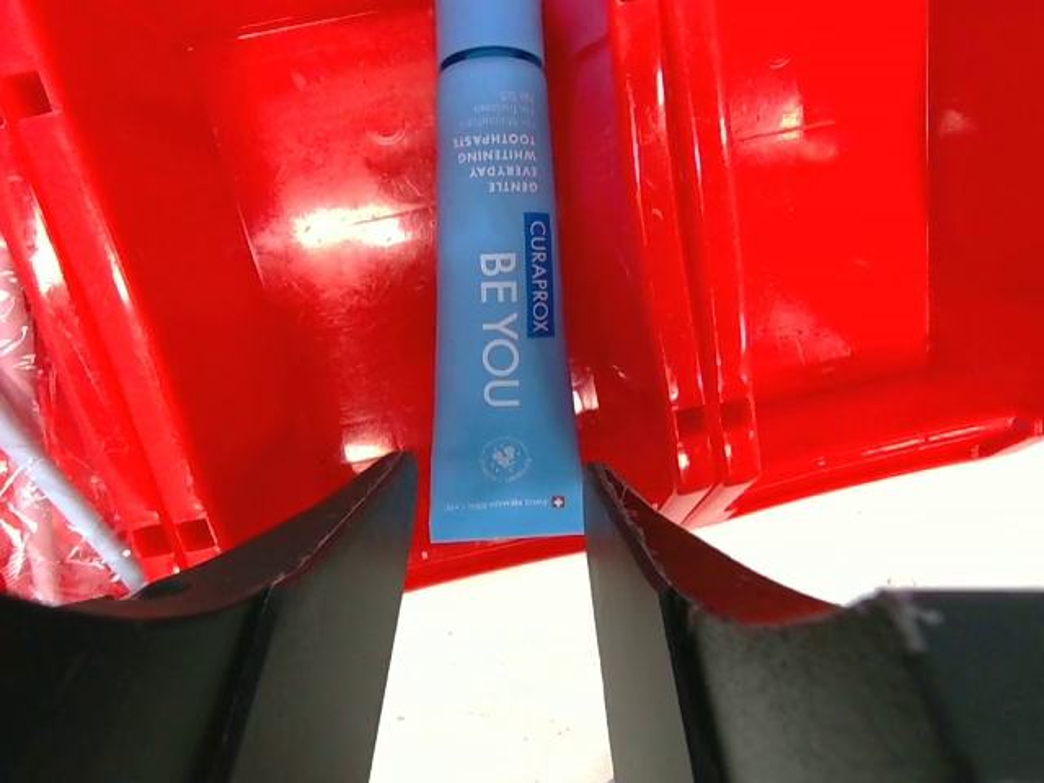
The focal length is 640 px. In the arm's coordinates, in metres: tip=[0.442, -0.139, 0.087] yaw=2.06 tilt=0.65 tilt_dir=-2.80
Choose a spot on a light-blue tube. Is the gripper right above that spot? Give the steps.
Light-blue tube: pixel (506, 460)
Going straight down, the gripper lands at: (491, 441)
Error right in the picture ≈ 0.004 m
Error up in the picture ≈ -0.005 m
Picture right, in the arm's axes = (cos(yaw), sin(yaw)) = (cos(2.06), sin(2.06)) = (-0.470, 0.883)
Picture up, in the arm's axes = (-sin(yaw), cos(yaw)) = (-0.883, -0.470)
Move = error right * picture right + error up * picture up = 0.004 * (-0.470, 0.883) + (-0.005) * (-0.883, -0.470) = (0.003, 0.006) m
Goal = tip + move = (0.442, -0.139) + (0.003, 0.006) = (0.445, -0.133) m
Distance to move = sqrt(0.003^2 + 0.006^2) = 0.007 m
Lined up (within 0.02 m)? 0.007 < 0.02, so yes
